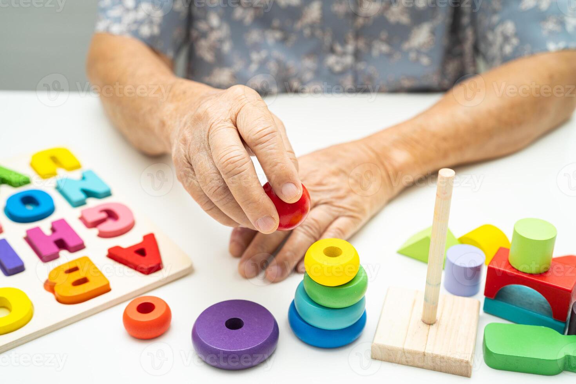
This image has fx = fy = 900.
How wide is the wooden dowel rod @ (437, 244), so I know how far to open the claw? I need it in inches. That'd be about 0.5 inches.
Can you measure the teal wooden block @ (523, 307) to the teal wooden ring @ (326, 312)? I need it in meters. I'd say 0.168 meters.
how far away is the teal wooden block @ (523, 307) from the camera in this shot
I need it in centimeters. Somewhere near 74.2 centimeters.
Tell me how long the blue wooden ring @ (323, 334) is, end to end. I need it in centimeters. Estimated 5.5 centimeters.
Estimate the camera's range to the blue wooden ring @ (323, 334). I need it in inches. The blue wooden ring @ (323, 334) sits about 28.1 inches away.
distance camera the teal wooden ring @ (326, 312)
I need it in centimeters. About 70.7 centimeters from the camera.
